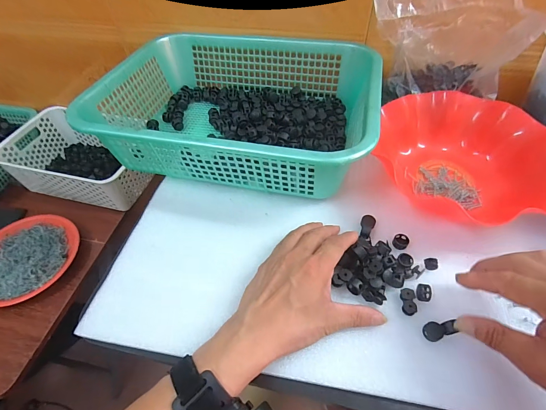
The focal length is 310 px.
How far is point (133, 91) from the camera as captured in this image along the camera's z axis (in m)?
0.491

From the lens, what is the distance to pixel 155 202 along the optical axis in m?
0.413

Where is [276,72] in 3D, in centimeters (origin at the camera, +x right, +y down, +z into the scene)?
(0.7, -23.6, 55.0)

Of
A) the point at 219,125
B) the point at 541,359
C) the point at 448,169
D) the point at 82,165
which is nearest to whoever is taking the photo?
the point at 541,359

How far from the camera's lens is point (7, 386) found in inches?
18.66

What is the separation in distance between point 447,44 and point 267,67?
0.288m

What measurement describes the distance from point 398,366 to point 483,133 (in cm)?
34.3

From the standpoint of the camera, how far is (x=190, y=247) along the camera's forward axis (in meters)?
0.370

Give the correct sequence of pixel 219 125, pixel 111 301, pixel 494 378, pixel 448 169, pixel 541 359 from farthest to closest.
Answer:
pixel 219 125 → pixel 448 169 → pixel 111 301 → pixel 494 378 → pixel 541 359

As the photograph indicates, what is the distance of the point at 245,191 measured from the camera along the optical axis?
42.2cm

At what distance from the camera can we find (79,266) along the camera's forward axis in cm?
60.0

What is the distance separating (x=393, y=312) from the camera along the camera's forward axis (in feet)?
1.027

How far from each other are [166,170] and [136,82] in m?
0.181

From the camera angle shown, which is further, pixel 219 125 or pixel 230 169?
pixel 219 125

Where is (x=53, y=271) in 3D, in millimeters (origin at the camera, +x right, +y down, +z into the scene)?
(-421, 127, 590)

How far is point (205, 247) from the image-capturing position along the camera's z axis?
371mm

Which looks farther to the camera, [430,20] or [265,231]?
[430,20]

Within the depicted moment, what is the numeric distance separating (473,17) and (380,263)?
1.278ft

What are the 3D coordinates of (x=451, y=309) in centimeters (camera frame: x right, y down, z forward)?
(18.2, 10.6, 31.5)

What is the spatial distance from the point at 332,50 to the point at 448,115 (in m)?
0.209

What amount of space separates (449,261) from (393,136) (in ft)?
0.628

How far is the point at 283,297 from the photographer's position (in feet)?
0.905
